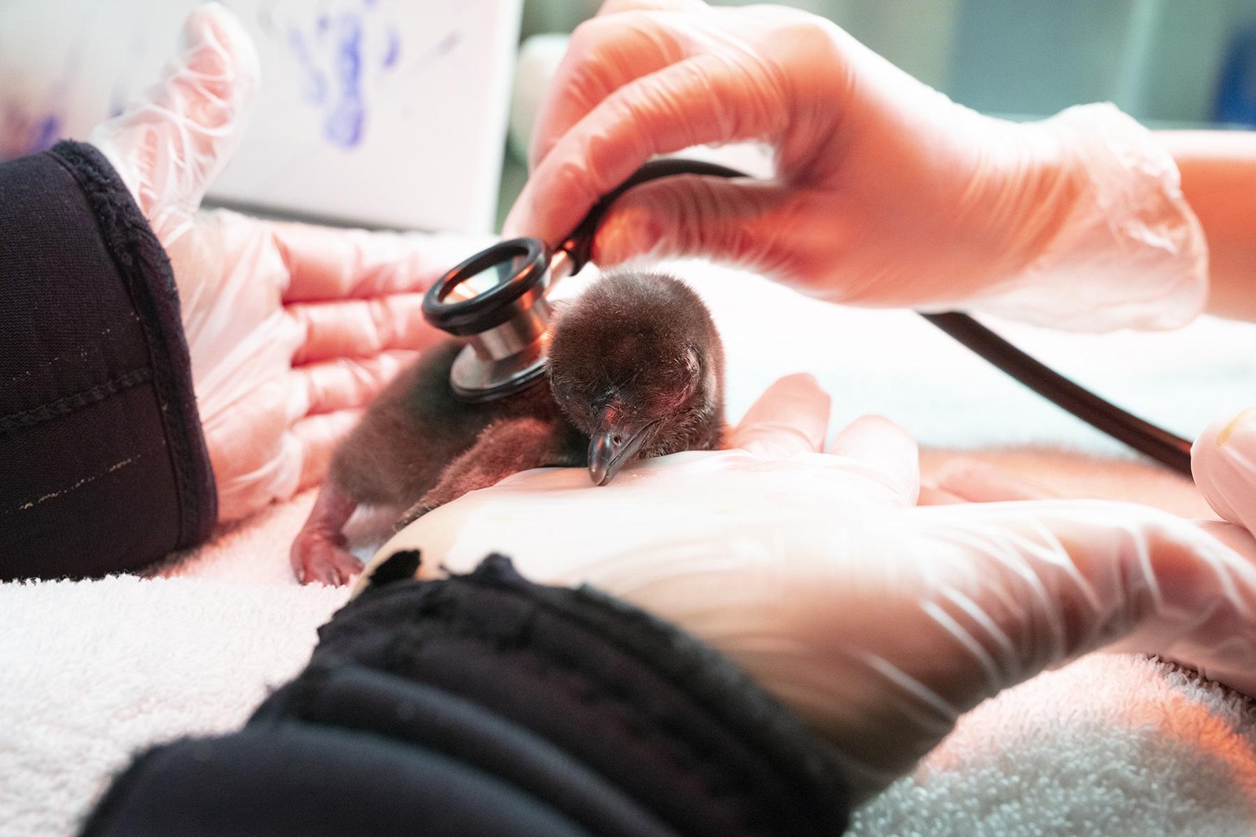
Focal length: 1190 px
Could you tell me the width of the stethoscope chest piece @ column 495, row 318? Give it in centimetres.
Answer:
3.1 centimetres
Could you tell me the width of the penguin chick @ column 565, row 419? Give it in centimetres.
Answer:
4.9 centimetres
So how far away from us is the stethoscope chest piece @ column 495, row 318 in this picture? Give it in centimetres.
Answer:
28.1 centimetres
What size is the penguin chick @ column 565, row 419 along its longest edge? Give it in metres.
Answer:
0.114 metres
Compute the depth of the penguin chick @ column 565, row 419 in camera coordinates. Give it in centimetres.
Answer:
30.3 centimetres
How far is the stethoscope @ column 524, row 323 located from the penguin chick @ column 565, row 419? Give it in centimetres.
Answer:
2.9 centimetres
